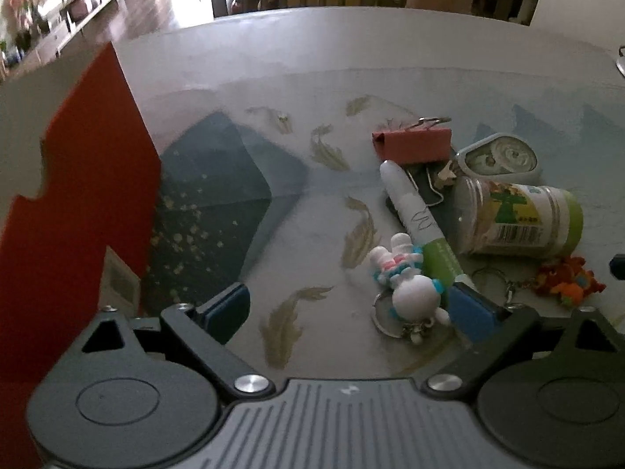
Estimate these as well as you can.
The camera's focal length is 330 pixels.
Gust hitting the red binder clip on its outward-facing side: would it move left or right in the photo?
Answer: left
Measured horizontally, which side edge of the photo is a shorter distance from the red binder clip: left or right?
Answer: right
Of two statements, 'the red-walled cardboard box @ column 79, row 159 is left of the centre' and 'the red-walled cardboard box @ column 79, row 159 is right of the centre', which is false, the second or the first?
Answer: the second
